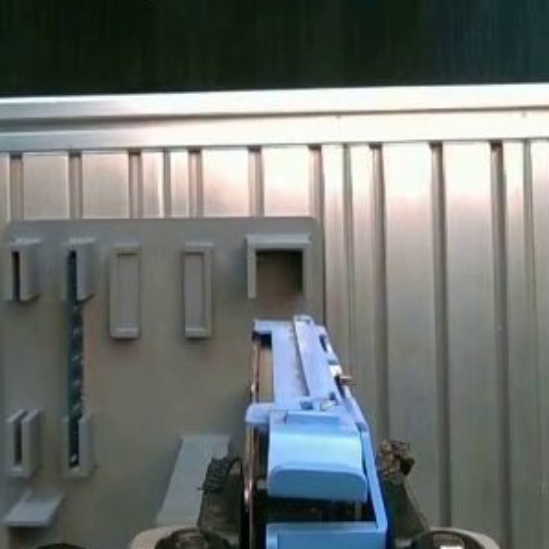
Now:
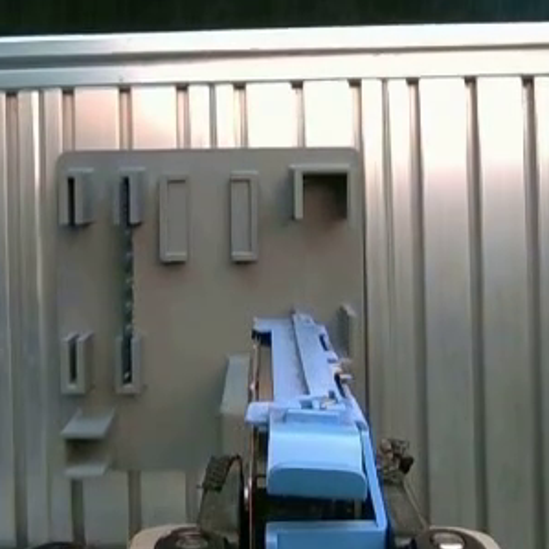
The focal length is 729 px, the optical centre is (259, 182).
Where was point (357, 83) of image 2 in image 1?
[317, 148]
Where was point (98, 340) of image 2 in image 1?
[45, 420]
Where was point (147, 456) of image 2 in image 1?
[97, 542]
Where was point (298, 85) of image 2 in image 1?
[256, 150]
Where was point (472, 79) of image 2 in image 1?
[438, 144]
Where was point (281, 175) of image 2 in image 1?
[238, 246]
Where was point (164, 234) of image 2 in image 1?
[114, 309]
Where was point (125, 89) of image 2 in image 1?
[76, 154]
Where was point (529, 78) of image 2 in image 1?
[498, 142]
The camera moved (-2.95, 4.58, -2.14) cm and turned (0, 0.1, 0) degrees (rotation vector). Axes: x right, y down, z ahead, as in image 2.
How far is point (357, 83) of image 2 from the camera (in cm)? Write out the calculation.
In image 1: (317, 148)
Lens distortion: small
Corrected for the turn = (317, 148) rotated by (0, -0.1, 0) degrees = (316, 148)
Parallax in y = 148 - 83 = 65 px
Pixels from centre = 148 - 182 = -34 px
Depth = (focal length * move down - pixels from centre * move ahead) / parallax = (729 * 4.58 - (-34) * (-2.14)) / 65 = (3338.82 - 72.76) / 65 = 3266.06 / 65 = 50.2 cm
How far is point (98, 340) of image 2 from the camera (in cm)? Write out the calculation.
In image 1: (45, 420)
Lens distortion: small
Corrected for the turn = (45, 420) rotated by (0, -0.1, 0) degrees = (44, 420)
Parallax in y = 420 - 340 = 80 px
Pixels from centre = 420 - 182 = 238 px
Depth = (focal length * move down - pixels from centre * move ahead) / parallax = (729 * 4.58 - 238 * (-2.14)) / 80 = (3338.82 - (-509.32)) / 80 = 3848.14 / 80 = 48.1 cm
